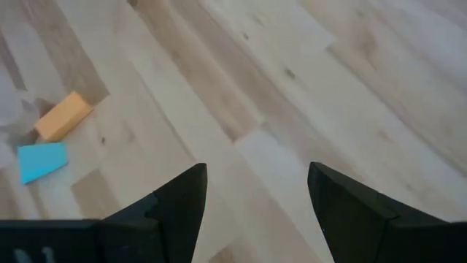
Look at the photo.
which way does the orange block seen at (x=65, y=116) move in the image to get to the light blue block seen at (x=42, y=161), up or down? Down
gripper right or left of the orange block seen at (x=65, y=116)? Right
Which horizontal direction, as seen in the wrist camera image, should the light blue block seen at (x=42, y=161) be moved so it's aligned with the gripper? Right
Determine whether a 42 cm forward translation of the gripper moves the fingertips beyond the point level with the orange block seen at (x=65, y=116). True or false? True
